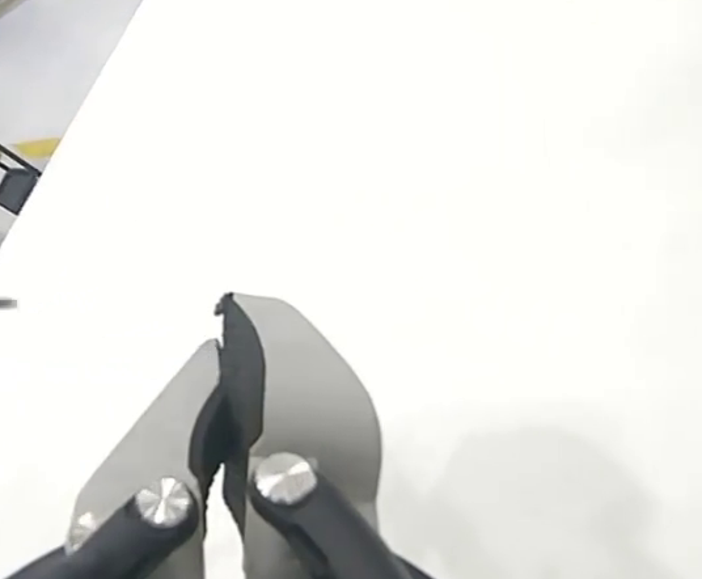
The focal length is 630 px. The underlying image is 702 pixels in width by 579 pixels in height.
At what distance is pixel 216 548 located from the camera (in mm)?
220

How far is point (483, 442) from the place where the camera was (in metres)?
0.192

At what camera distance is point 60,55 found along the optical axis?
272.7cm

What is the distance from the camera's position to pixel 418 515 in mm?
190

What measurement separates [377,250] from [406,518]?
109 millimetres

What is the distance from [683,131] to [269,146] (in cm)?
19.1

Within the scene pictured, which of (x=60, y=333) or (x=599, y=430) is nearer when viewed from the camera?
(x=599, y=430)

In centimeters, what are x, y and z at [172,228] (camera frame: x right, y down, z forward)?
(-10.7, -3.6, 34.9)

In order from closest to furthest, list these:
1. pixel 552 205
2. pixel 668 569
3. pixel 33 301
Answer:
pixel 668 569, pixel 552 205, pixel 33 301

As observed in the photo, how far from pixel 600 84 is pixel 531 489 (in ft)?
0.472

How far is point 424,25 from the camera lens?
12.04 inches

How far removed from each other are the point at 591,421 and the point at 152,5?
1.741ft

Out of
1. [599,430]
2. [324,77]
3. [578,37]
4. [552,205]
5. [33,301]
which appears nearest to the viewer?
[599,430]

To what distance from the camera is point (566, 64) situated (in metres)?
0.248

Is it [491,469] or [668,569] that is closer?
[668,569]

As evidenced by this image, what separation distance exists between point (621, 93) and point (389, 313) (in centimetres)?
10.5

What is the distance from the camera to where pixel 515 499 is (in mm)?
179

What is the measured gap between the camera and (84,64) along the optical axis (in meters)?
2.486

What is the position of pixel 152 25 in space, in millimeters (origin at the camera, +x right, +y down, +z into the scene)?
(-177, -233, 523)

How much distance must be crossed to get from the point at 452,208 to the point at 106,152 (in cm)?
32.7

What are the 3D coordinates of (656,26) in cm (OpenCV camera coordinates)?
(10.0, -8.7, 23.4)

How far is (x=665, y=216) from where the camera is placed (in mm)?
200

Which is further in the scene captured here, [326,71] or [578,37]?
[326,71]
